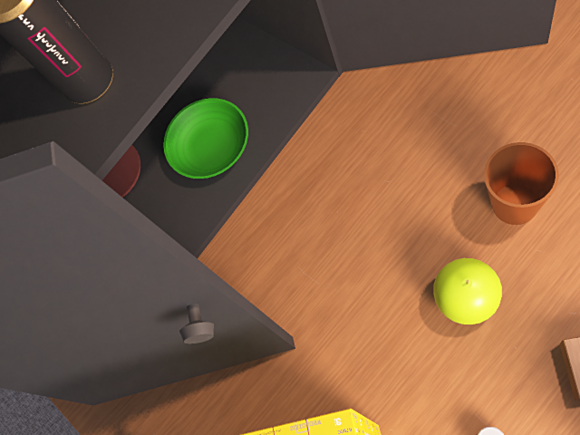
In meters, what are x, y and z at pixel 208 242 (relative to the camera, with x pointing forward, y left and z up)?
(0.851, 0.101, -0.031)

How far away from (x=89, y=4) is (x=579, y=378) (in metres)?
0.62

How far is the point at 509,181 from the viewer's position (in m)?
0.78

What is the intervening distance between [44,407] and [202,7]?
4.553 feet

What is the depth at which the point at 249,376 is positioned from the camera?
30.81 inches

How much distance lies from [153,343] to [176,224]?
25.4 centimetres

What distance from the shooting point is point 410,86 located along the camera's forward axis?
86.4 cm

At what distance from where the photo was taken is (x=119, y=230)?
1.302ft

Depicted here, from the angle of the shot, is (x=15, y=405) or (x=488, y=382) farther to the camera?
(x=15, y=405)

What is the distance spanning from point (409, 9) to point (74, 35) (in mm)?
382

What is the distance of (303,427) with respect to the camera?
1.805 feet

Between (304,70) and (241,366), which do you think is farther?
(304,70)

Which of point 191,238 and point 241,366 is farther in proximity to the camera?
point 191,238

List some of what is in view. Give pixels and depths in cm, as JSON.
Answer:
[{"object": "cup", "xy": [519, 181], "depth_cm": 77.7}]

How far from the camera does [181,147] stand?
0.89 metres

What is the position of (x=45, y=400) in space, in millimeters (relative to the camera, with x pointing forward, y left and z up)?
(1737, 623, -466)

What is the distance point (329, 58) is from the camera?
863 mm

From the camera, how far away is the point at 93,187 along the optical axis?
1.166 ft
